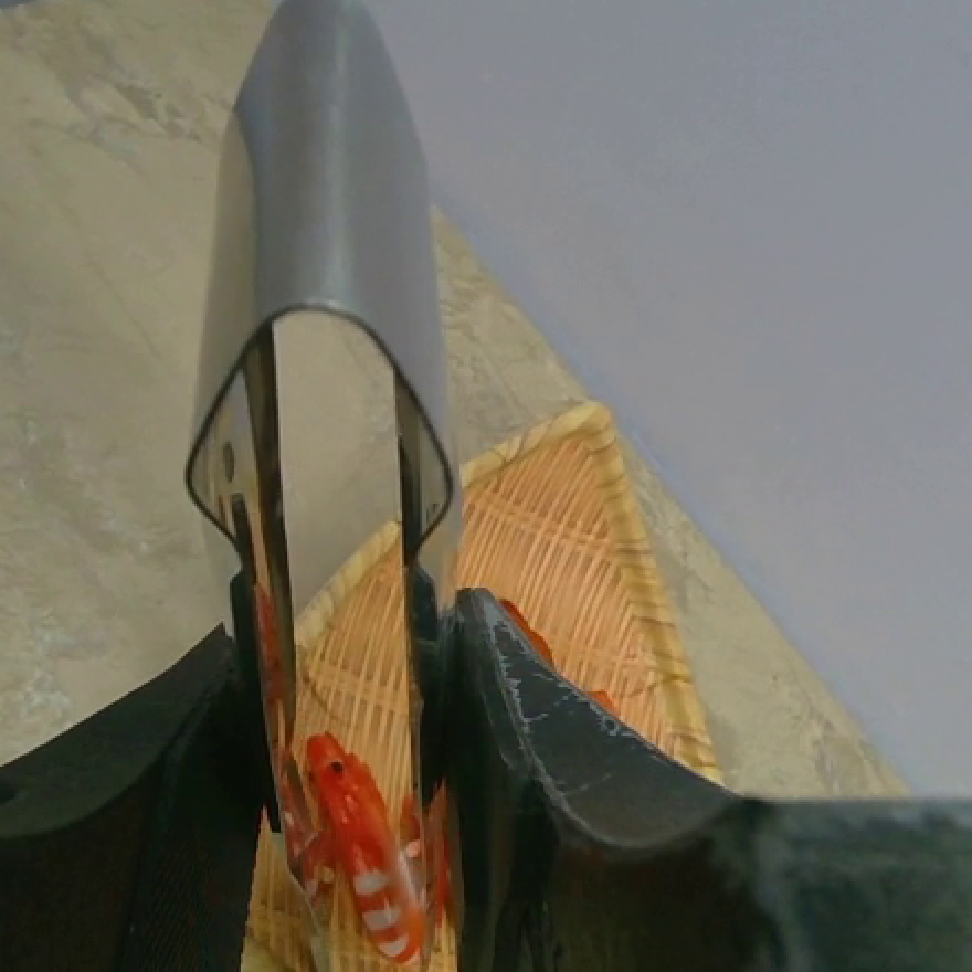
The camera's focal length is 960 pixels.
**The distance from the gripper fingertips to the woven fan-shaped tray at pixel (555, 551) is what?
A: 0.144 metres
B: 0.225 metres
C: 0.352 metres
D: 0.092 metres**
B

